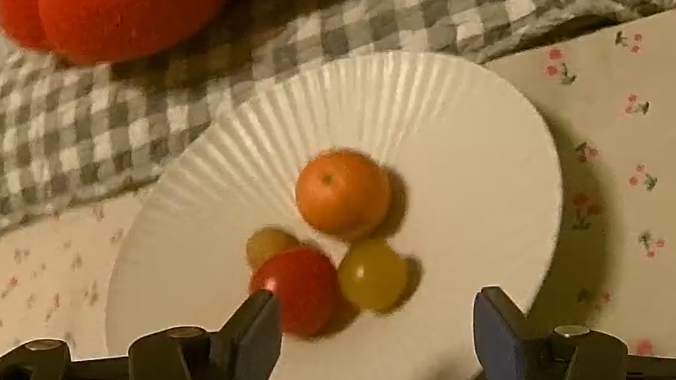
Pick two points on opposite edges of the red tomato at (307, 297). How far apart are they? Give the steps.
True size ≈ 3.5 cm
Opposite edges: (274, 256), (327, 322)
Size in pixels = sqrt((327 - 274)^2 + (322 - 256)^2) = 85 px
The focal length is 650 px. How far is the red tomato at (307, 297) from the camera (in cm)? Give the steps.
Distance = focal length * true size / size in pixels = 650 * 3.5 / 85 = 26.8 cm
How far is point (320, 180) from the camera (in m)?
0.283
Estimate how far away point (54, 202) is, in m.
0.411
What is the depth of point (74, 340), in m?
0.324
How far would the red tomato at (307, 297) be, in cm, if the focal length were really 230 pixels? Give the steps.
Distance = focal length * true size / size in pixels = 230 * 3.5 / 85 = 9.5 cm
